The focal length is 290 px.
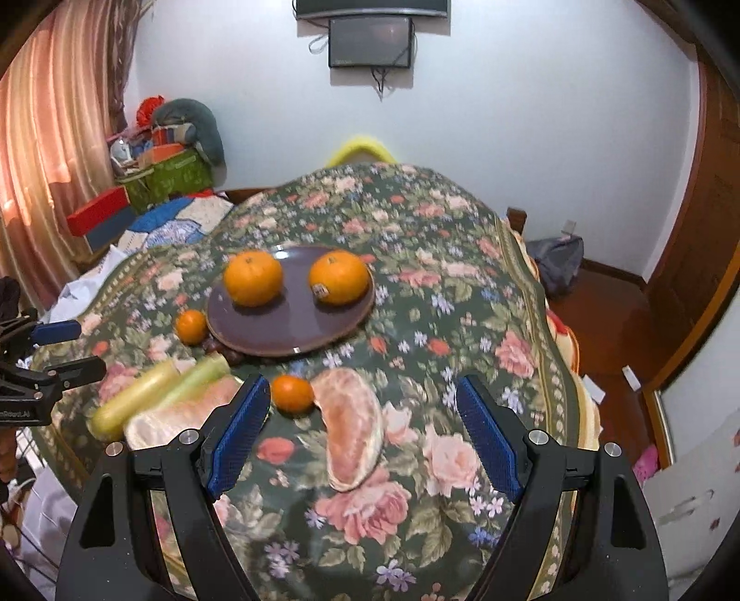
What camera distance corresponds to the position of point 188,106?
1.110 metres

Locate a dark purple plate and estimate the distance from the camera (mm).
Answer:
(287, 333), 280 mm

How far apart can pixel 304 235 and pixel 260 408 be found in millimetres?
457

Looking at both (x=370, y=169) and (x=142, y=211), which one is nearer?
(x=370, y=169)

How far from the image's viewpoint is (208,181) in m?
1.526

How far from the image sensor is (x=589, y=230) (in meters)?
1.309

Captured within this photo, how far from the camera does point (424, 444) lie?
0.653 ft

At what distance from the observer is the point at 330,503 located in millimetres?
159

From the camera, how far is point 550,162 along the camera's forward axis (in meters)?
1.136

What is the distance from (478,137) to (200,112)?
1528 millimetres

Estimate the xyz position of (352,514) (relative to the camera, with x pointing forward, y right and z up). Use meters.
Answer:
(0.154, -0.006, -0.138)

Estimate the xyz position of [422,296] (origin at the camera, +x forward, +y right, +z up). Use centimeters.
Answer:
(32.2, 6.9, 1.1)

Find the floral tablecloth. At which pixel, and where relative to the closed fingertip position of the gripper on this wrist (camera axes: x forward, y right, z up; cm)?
(416, 231), offset (34.8, 9.4, 16.5)

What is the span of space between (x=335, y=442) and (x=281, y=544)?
0.085 meters

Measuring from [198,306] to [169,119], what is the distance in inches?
65.86

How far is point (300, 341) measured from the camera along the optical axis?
0.857ft

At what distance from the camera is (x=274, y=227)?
1.778 ft

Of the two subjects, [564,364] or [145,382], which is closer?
[145,382]

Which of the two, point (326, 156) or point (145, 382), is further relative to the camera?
point (326, 156)
